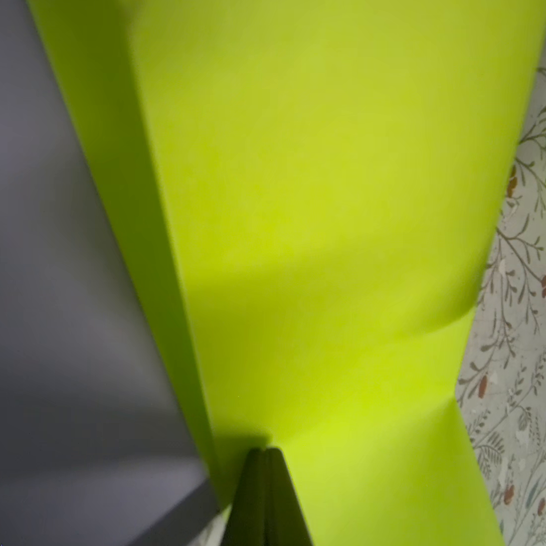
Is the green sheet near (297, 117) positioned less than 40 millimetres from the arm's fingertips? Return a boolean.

False

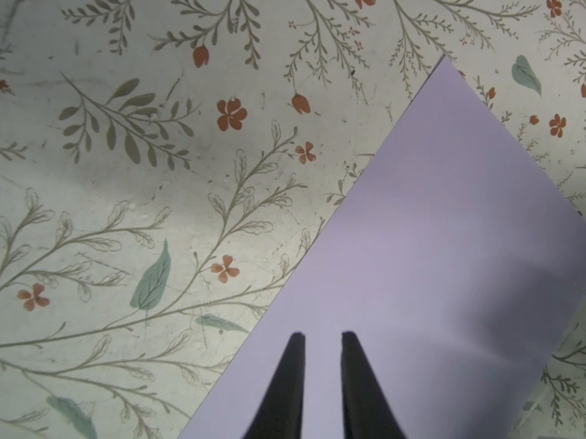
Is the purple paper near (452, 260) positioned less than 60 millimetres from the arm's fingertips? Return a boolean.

False

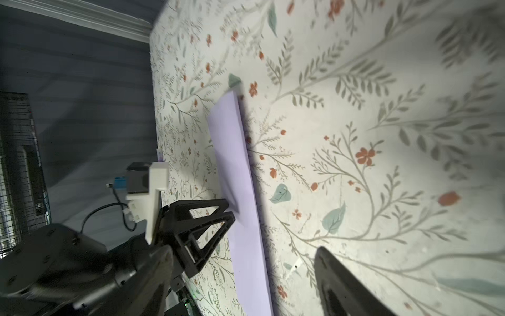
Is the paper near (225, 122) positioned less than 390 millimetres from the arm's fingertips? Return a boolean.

True

